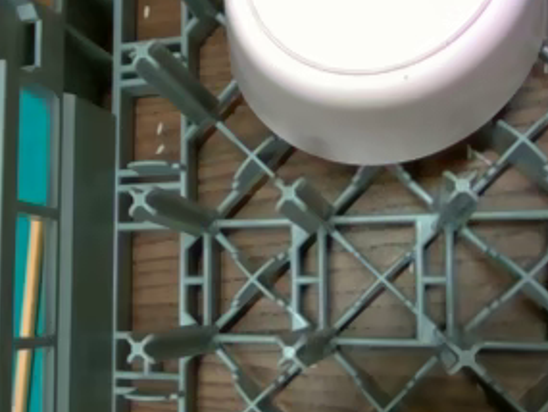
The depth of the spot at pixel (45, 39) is 25 centimetres.
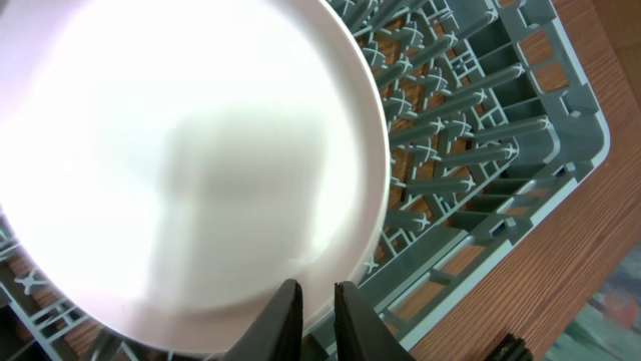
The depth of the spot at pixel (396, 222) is 26 centimetres.
